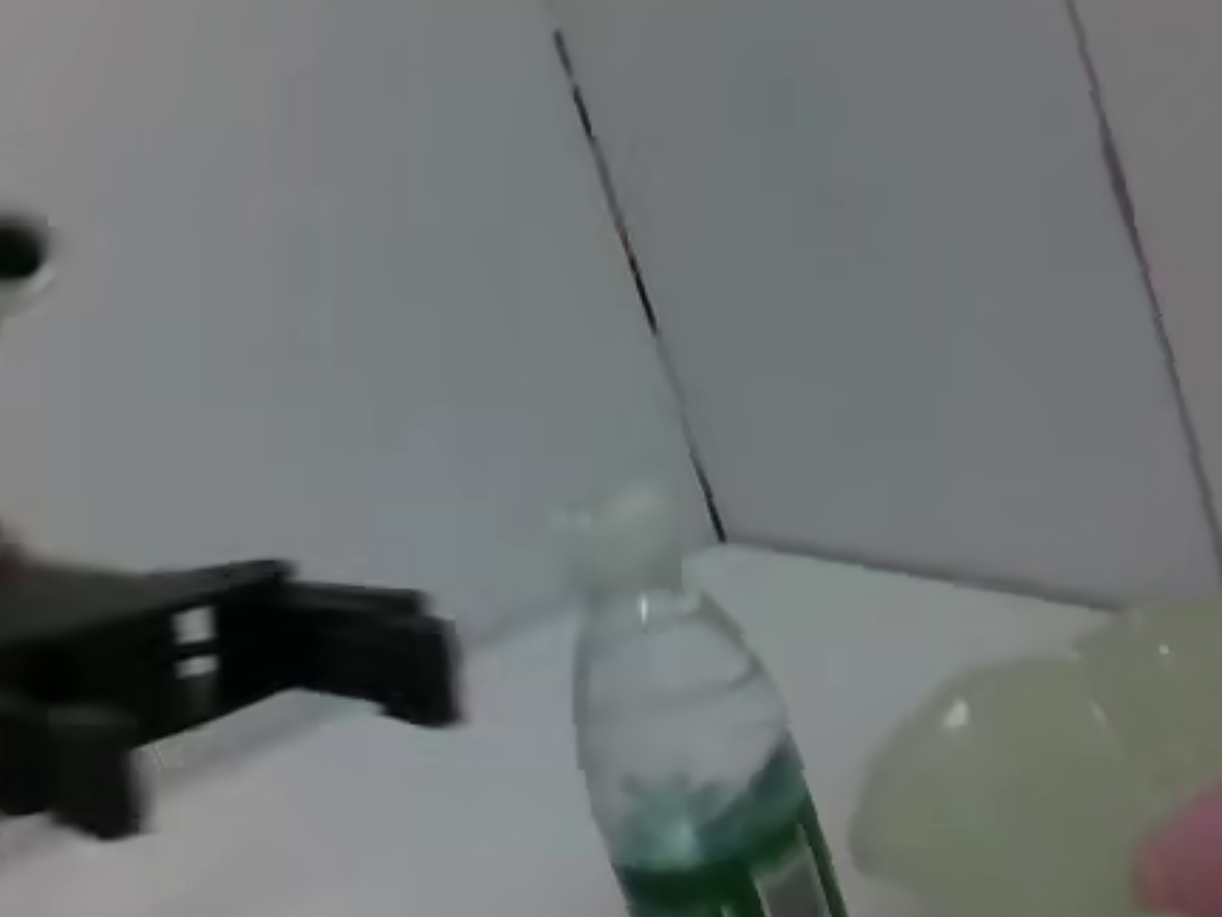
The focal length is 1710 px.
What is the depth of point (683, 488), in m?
1.052
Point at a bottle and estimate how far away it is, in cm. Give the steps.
Pixel: (688, 757)
Opposite edges: (592, 808), (792, 747)
Apparent size = sqrt((792 - 592)^2 + (808 - 747)^2) = 209 px
Real size: about 5.8 cm
Distance = focal length * real size / apparent size = 1710 * 5.8 / 209 = 47.5 cm
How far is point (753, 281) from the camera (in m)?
0.912
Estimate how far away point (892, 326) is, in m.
0.821
